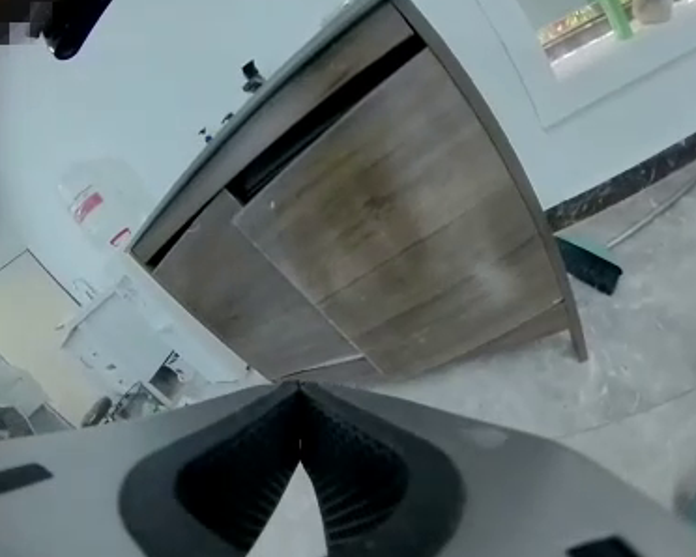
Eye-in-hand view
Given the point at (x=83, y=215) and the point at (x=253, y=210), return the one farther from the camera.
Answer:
The point at (x=83, y=215)
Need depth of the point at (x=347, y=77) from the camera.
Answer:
31.2 cm
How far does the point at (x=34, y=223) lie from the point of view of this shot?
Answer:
147.0 cm
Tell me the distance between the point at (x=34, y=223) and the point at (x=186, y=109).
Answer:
212.3 cm
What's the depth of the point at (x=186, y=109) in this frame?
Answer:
79.8 cm
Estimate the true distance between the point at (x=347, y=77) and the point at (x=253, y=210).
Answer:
22.8 cm
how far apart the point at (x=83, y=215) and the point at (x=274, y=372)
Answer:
114.6 cm
